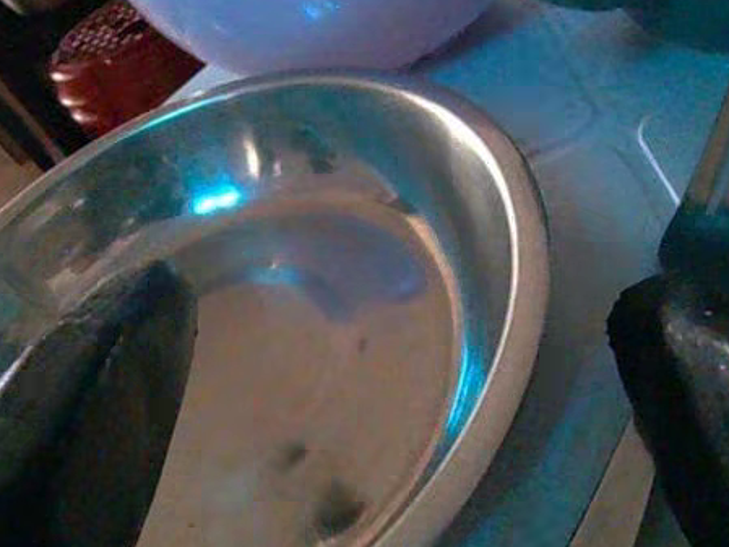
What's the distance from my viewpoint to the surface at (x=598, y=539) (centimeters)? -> 9.1 centimeters
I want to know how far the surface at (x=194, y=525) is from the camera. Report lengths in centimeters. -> 12.7 centimeters
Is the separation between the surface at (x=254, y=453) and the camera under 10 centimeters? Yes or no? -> No
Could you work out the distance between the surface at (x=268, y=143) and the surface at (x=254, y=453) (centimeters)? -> 7.6 centimeters
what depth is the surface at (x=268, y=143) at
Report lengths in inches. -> 6.5 inches
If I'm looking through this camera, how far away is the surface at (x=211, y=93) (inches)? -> 6.5 inches
